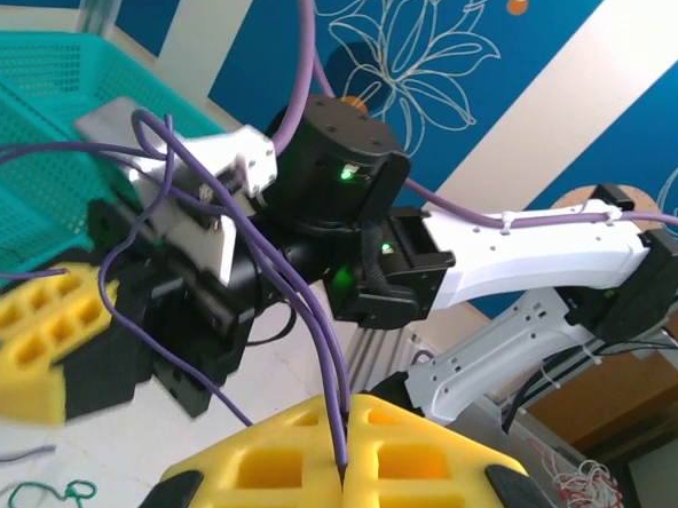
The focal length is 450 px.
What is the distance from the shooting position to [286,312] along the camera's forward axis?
2.334ft

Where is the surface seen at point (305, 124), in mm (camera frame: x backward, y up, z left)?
(-219, 63, 16)

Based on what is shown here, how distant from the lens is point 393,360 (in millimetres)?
779

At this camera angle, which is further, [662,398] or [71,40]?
[662,398]

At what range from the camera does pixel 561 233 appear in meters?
0.34

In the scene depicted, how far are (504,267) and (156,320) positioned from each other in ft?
0.79

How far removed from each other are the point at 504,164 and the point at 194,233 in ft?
1.97

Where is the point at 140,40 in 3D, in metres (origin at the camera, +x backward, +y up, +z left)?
(-0.788, 0.379, 0.352)

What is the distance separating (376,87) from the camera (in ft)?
2.30

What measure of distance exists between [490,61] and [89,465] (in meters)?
0.69

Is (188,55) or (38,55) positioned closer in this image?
(38,55)

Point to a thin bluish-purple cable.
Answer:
(315,323)

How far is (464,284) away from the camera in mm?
319

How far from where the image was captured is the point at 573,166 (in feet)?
2.17

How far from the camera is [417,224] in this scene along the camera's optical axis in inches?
12.80

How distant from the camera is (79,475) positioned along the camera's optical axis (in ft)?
1.34

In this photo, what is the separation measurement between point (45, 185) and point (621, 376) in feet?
3.35

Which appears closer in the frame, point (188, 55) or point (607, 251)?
point (607, 251)
